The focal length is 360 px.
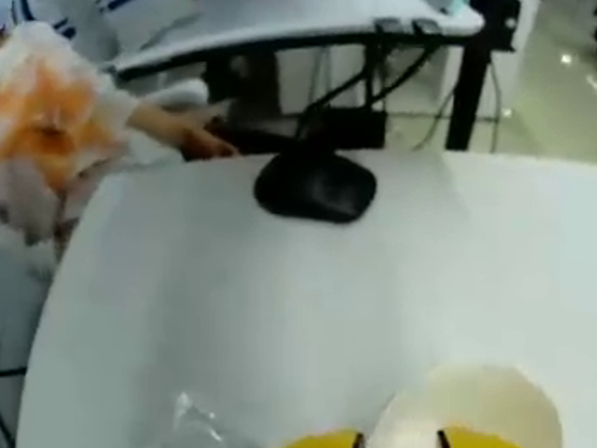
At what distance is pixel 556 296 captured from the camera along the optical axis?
208 mm

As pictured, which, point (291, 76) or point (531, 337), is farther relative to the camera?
point (291, 76)

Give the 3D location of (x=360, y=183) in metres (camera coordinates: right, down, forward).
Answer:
(0.046, -0.031, 0.274)

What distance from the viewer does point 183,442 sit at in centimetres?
17.7

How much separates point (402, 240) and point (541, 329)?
0.392ft

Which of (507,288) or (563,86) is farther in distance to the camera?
(563,86)

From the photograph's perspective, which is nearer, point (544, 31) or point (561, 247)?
point (561, 247)

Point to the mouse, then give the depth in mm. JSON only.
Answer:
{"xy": [315, 183], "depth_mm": 278}

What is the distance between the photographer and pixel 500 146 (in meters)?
1.585

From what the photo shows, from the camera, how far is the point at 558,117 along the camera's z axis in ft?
5.916

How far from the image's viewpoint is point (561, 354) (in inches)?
6.99

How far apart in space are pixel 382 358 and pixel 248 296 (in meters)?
0.097

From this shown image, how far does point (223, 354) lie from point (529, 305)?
0.683ft

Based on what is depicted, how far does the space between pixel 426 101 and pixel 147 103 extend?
1.527 m

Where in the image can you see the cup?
(484, 412)

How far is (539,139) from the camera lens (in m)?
1.626

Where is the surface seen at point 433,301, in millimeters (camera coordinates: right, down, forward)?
(87, 51, 220)

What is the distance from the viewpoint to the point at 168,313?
239 millimetres

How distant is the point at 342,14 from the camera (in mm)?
212
